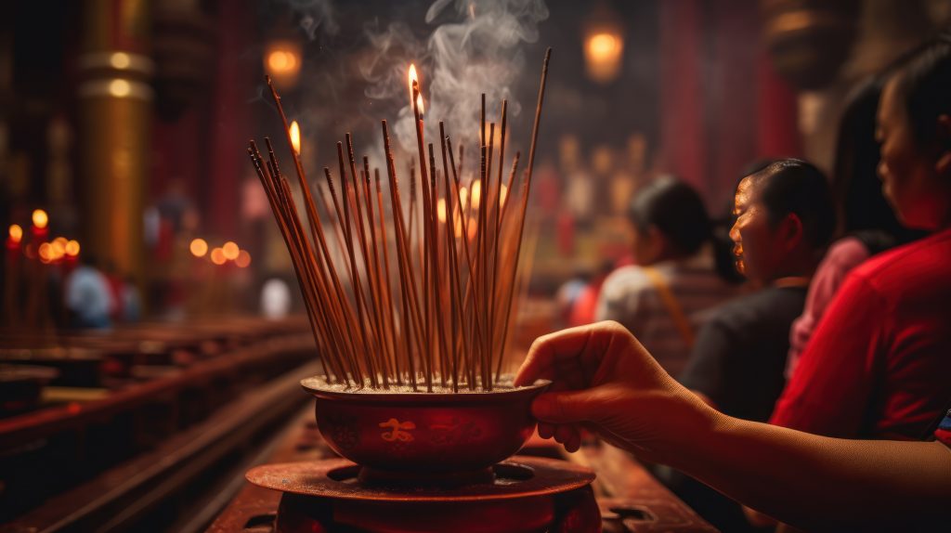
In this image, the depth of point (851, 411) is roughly 0.89 meters.
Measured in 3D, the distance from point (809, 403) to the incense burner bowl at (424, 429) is 0.31 meters.
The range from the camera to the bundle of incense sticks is 0.90 meters.
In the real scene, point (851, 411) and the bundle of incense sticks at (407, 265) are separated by 0.37 meters, point to point.
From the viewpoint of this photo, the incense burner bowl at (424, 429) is 0.82 meters away.
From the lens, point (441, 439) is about 0.82 meters away.
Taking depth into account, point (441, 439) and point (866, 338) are 0.34 meters apart.
